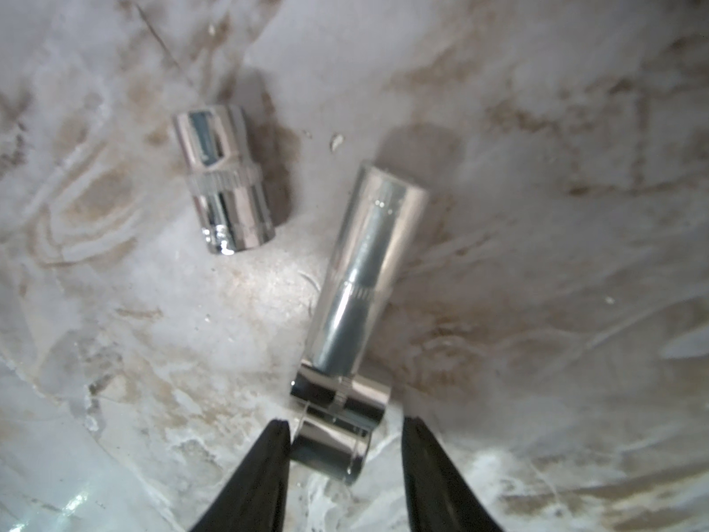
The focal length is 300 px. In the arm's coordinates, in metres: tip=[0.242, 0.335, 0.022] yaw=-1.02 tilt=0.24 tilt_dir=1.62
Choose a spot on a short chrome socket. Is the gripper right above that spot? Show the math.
Short chrome socket: pixel (329, 446)
Spot straight below the gripper: (349, 434)
Gap right in the picture: about -0.003 m
Gap up in the picture: about 0.008 m (measured in the arm's xy plane; from this camera angle, the point appears below the landing spot)
Picture right, in the arm's axes = (cos(yaw), sin(yaw)) = (cos(-1.02), sin(-1.02)) = (0.523, -0.852)
Picture up, in the arm's axes = (-sin(yaw), cos(yaw)) = (0.852, 0.523)
Move = gap right * picture right + gap up * picture up = -0.003 * (0.523, -0.852) + 0.008 * (0.852, 0.523) = (0.005, 0.007) m
New position = tip + move = (0.242, 0.335) + (0.005, 0.007) = (0.247, 0.342) m
Distance to move = sqrt(0.005^2 + 0.007^2) = 0.009 m
Lined up (within 0.02 m)? 0.009 < 0.02, so yes
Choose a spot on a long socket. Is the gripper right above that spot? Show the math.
Long socket: pixel (365, 271)
Spot straight below the gripper: (349, 434)
Gap right in the picture: about 0.005 m
Gap up in the picture: about 0.056 m
Picture right, in the arm's axes = (cos(yaw), sin(yaw)) = (cos(-1.02), sin(-1.02)) = (0.523, -0.852)
Picture up, in the arm's axes = (-sin(yaw), cos(yaw)) = (0.852, 0.523)
Move = gap right * picture right + gap up * picture up = 0.005 * (0.523, -0.852) + 0.056 * (0.852, 0.523) = (0.050, 0.025) m
New position = tip + move = (0.242, 0.335) + (0.050, 0.025) = (0.292, 0.360) m
Distance to move = sqrt(0.050^2 + 0.025^2) = 0.056 m
Lined up (within 0.02 m)? 0.056 >= 0.02, so no
